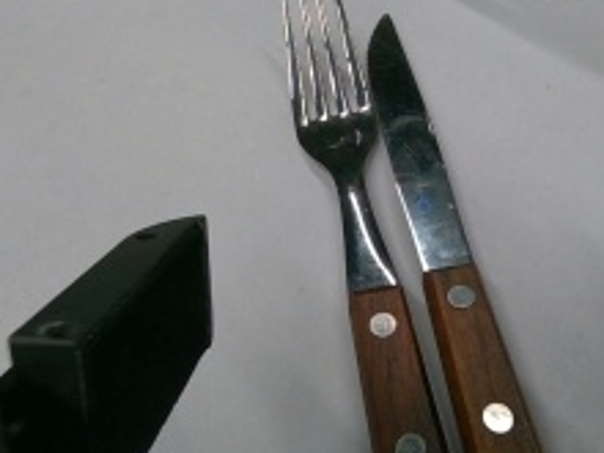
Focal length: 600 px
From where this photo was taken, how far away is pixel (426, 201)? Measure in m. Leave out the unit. 0.151
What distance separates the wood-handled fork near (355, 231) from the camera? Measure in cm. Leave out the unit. 15.1
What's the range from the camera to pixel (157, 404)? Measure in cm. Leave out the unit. 8.2
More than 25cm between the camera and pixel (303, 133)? no
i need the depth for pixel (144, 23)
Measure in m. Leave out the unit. 0.226
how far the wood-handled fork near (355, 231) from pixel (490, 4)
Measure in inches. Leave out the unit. 4.3
